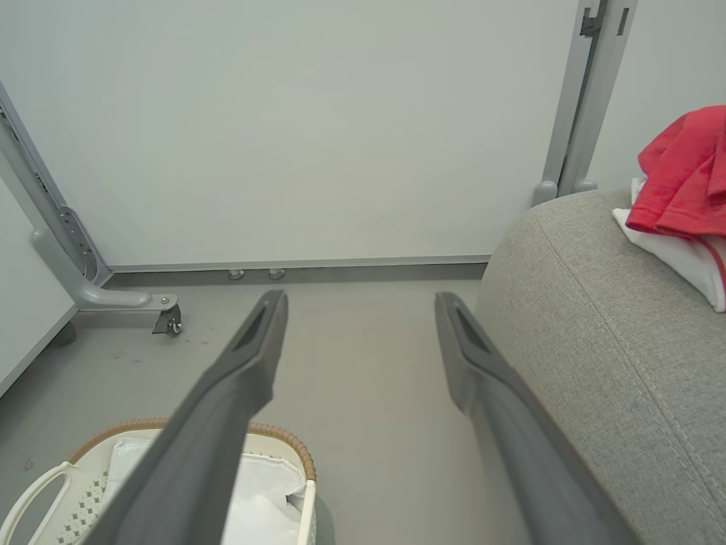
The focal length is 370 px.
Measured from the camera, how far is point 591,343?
0.926ft

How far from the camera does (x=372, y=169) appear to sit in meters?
0.679

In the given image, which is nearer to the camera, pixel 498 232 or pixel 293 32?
pixel 293 32

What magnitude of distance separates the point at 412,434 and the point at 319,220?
16.78 inches

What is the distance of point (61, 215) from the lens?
74.6cm

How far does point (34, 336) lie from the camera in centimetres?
63.3

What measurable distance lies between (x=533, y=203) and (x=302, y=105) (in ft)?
1.480

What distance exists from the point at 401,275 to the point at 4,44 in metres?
0.848

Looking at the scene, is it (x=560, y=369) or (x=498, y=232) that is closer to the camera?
(x=560, y=369)

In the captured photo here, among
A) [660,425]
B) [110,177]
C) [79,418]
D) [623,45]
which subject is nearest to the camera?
[660,425]

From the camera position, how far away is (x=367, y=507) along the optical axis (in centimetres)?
48.4

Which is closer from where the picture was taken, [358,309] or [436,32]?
[436,32]

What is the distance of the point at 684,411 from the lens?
216 millimetres

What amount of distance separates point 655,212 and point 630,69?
1.393 ft

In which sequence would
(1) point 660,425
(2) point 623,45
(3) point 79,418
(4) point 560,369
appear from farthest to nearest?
(3) point 79,418, (2) point 623,45, (4) point 560,369, (1) point 660,425

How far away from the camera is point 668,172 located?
0.291m

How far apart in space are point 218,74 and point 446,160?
41.1 centimetres

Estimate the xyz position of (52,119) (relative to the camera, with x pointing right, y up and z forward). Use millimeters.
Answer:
(-570, 281, 639)

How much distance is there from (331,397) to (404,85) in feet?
1.715

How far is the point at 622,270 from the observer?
30.4 centimetres

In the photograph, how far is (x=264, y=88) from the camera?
60.2cm

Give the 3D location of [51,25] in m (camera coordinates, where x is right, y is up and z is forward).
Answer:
(-0.499, 0.397, 0.546)

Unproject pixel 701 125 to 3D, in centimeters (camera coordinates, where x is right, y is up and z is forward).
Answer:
(26.8, 11.7, 29.2)
